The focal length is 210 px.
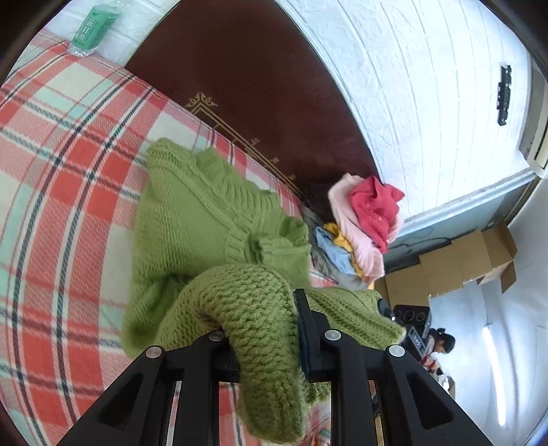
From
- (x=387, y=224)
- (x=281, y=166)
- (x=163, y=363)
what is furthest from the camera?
(x=387, y=224)

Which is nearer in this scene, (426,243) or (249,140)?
(249,140)

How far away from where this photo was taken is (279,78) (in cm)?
29.0

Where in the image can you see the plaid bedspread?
(51, 178)

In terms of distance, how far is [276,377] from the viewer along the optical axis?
0.069 m

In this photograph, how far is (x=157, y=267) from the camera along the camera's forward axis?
0.164 m

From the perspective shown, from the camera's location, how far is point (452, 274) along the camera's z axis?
0.995 m

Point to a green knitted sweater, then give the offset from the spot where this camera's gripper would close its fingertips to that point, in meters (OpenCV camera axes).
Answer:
(192,219), offset (-0.085, -0.056, 0.076)

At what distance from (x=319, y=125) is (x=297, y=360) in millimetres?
432

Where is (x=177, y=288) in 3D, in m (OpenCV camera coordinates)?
(-0.095, 0.047, 0.188)

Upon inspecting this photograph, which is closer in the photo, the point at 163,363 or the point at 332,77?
the point at 163,363

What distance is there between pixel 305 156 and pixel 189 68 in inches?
12.60

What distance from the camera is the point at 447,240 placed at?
106.1cm

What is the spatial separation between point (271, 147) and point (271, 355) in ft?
1.436

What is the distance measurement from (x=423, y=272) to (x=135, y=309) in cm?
148.3

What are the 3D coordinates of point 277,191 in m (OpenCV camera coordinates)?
(0.006, -0.113, 0.480)

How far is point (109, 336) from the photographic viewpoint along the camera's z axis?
0.427 ft

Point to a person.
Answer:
(441, 343)

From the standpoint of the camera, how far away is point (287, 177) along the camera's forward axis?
52.3 cm

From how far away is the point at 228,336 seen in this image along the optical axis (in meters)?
0.080

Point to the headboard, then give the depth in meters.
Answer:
(260, 89), 0.308 meters
